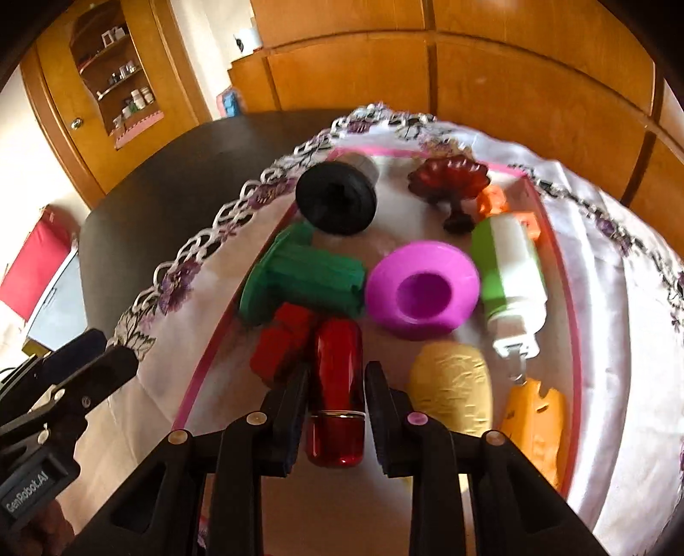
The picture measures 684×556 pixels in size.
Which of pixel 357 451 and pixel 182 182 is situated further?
pixel 182 182

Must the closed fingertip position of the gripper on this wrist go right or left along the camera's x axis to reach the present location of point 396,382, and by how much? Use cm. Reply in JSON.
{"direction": "right", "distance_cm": 3.1}

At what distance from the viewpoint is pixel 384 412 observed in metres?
0.086

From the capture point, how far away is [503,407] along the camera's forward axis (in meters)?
0.111

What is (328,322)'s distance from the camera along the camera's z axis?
4.93 inches

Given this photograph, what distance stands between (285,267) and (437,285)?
81mm

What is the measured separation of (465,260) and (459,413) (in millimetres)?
68

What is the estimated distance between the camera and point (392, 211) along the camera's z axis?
0.203 metres

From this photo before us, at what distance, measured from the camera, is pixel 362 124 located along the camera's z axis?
0.330m

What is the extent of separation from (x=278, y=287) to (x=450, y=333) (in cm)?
10.1

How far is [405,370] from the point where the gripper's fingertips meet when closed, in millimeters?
36

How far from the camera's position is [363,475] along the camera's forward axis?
10.7 centimetres

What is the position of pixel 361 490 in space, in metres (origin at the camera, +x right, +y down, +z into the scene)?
(0.012, 0.093, 0.103)

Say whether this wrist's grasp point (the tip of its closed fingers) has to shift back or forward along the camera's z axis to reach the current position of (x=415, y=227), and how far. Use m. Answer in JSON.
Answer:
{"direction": "forward", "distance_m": 0.061}

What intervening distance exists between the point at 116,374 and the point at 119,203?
55.6 cm

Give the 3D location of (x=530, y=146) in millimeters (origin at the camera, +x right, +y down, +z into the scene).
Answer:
(316, -248, 286)

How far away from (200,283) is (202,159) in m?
0.350

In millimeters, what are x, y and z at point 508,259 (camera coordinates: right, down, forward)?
(82, -19, 105)

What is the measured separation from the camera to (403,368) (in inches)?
5.30

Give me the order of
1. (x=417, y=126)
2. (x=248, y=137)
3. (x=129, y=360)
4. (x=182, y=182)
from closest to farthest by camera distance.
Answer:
(x=129, y=360)
(x=417, y=126)
(x=182, y=182)
(x=248, y=137)

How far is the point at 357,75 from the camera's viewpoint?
36.3cm

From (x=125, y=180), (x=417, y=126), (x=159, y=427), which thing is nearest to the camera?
(x=159, y=427)

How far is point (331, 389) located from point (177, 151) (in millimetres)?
710

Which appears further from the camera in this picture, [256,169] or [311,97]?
[311,97]

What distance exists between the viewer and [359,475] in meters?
0.107

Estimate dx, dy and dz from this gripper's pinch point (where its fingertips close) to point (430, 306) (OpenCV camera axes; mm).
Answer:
(48, -33, 2)

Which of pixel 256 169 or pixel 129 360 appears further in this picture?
pixel 256 169
